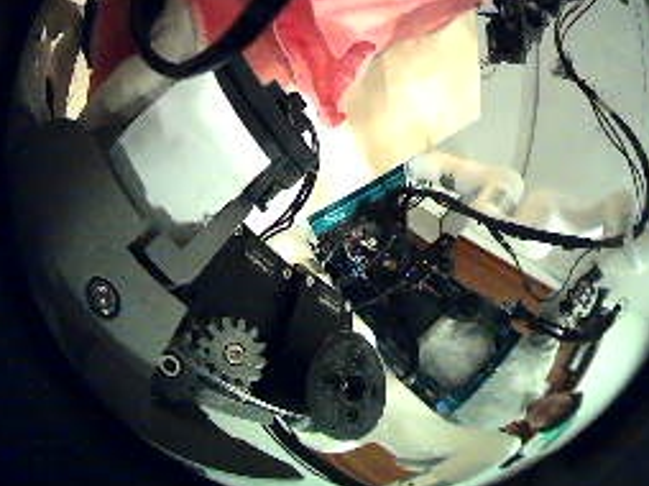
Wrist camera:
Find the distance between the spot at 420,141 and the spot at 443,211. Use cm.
It's about 88.5 cm.

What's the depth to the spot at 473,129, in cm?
It's 84.8 cm away.

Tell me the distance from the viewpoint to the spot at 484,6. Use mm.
Roughly 61 mm.

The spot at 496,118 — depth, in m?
Close to 0.670 m.

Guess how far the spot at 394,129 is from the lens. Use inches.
It's roughly 14.5 in from the lens.

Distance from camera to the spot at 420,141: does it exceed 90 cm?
no

